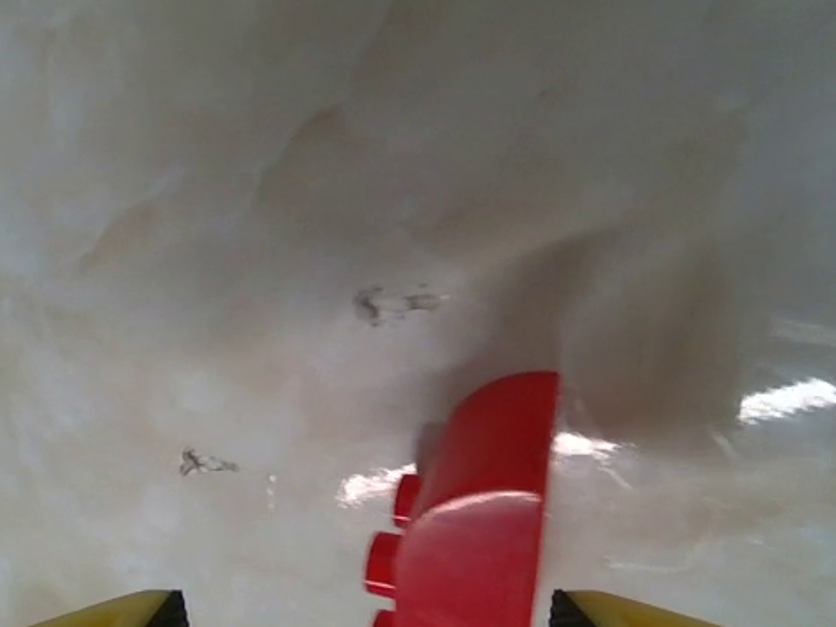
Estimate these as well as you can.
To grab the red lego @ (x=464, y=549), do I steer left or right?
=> Right, no doubt.
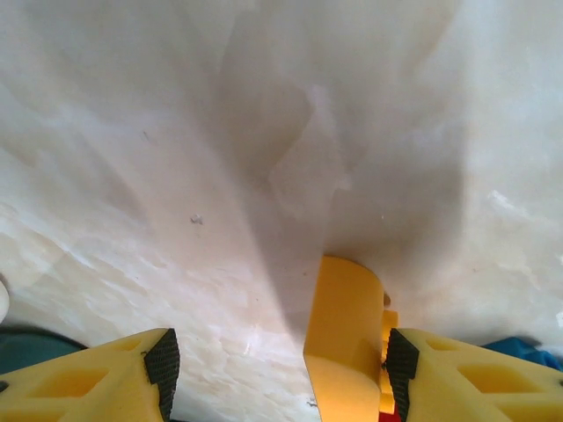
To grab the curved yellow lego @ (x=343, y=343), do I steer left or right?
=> Right, no doubt.
